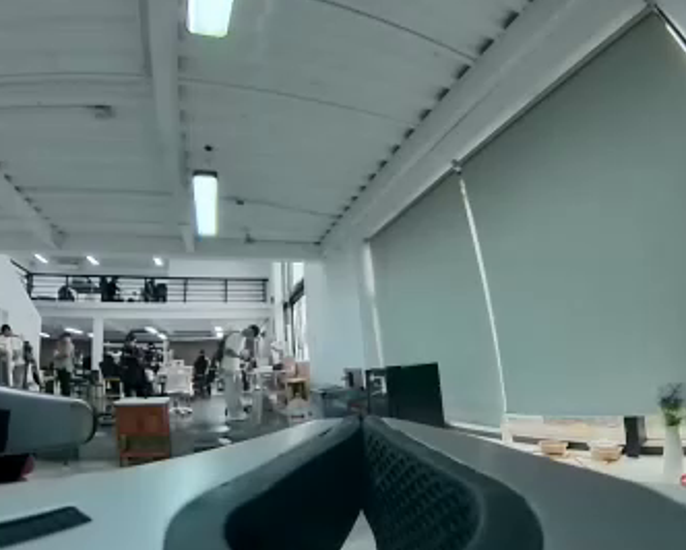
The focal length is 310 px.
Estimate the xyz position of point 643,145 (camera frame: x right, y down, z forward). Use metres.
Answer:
(1.436, -0.620, 1.037)

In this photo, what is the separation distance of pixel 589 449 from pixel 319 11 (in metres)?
2.800

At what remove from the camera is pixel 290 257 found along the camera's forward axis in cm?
449.9

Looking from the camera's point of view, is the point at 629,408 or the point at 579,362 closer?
the point at 629,408

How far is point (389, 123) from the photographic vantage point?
90.59 inches

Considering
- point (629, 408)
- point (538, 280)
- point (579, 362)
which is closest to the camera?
point (629, 408)

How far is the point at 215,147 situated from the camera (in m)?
2.354

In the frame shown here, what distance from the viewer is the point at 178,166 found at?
2.312m

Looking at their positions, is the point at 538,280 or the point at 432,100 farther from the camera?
the point at 432,100

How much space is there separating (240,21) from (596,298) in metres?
2.398

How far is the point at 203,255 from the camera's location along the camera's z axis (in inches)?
158.04

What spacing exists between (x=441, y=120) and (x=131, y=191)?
9.632ft

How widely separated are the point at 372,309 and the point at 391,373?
5.818ft

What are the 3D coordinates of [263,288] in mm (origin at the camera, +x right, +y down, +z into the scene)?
(-1376, 233, 5311)

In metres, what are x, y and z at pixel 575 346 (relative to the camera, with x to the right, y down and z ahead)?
(1.268, 0.402, 1.424)

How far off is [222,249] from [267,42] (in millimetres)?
3041

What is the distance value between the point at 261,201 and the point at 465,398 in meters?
2.777

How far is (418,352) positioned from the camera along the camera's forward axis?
2846mm

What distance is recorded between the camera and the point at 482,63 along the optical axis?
1657 millimetres

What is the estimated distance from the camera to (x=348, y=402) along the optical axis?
320.9 centimetres

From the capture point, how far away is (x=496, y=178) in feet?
6.434

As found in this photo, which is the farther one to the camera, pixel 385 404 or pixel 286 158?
pixel 286 158

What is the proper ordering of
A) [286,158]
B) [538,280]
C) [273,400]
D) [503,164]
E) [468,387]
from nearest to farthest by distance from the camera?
[538,280]
[503,164]
[468,387]
[286,158]
[273,400]
